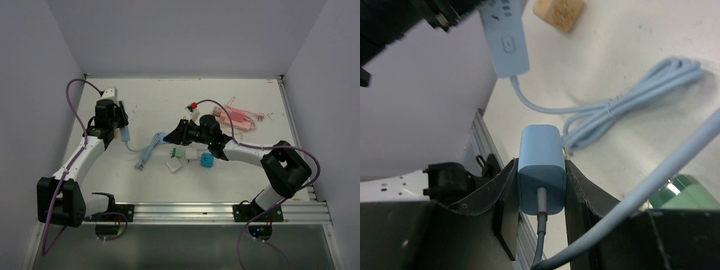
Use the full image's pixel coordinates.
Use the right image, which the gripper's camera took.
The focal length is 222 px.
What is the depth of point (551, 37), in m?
0.428
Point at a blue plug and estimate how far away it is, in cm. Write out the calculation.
Location: (540, 163)
Edges: (517, 170), (565, 170)
Apparent size = 565 - 517 = 48 px
Physical size ≈ 2.6 cm
Distance from the camera = focal length · physical size / apparent size = 222 · 2.6 / 48 = 12.0 cm
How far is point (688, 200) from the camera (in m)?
0.182
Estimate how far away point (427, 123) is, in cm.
63.4
